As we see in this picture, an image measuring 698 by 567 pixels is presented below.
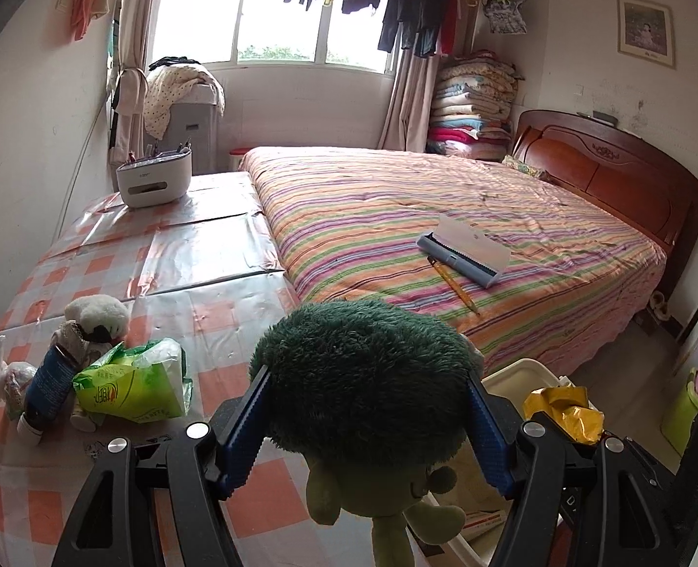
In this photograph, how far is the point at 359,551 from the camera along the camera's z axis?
14.5 cm

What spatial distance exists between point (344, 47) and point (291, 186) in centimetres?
234.8

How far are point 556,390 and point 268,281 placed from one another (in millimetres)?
363

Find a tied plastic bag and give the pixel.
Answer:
[11, 380]

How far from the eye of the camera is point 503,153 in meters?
2.257

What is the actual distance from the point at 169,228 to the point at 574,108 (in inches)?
102.91

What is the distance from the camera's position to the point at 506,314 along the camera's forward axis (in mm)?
394

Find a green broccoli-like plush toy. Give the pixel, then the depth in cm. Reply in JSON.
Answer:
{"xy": [363, 365], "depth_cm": 9.7}

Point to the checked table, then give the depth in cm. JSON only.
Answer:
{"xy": [192, 248], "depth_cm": 47.3}

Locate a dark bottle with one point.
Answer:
[51,390]

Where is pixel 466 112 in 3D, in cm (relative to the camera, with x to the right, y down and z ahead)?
(96.9, -147.0, 212.3)

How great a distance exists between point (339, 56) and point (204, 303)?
9.234 feet

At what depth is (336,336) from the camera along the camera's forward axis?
106 millimetres

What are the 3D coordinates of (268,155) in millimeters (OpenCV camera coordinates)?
(-347, -546, 1177)

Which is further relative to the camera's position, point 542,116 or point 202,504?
point 542,116

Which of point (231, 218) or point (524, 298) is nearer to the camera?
point (524, 298)

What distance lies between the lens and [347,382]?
0.310ft

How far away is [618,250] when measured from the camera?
0.783m

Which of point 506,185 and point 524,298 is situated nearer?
point 524,298

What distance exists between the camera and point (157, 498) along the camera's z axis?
15.1 centimetres

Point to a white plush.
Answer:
[97, 316]

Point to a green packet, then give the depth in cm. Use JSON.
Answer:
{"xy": [129, 385], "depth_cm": 16.1}

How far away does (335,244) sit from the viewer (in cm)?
50.8
